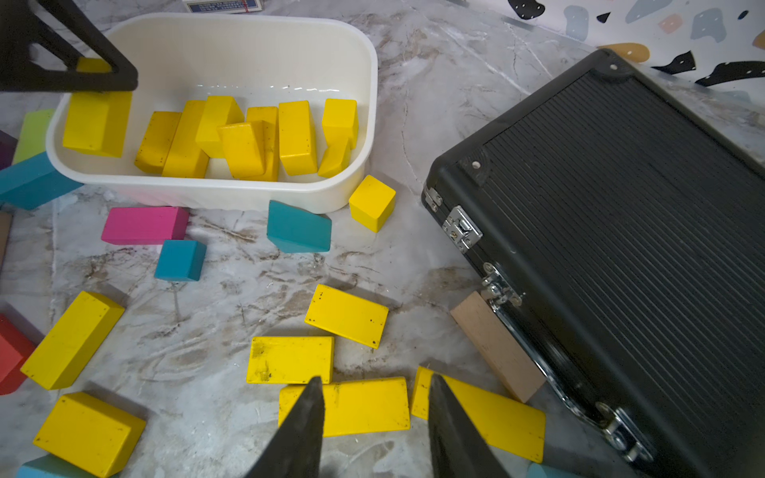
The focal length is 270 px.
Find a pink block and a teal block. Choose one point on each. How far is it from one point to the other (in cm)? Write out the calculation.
Pink block: pixel (134, 224), depth ~ 23.0 cm
Teal block: pixel (299, 231), depth ~ 22.1 cm
Gap in the image plane ~ 14.5 cm
Depth gap = 23.0 - 22.1 = 0.9 cm
Total distance = sqrt(gap in the image plane**2 + depth gap**2) = sqrt(14.5**2 + 0.9**2) = 14.5 cm
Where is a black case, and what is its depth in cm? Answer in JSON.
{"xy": [599, 203], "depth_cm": 18.7}
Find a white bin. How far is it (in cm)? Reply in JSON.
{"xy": [264, 60], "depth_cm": 26.9}
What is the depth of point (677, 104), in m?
0.214
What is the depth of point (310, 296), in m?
0.226
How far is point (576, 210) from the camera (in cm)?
18.4
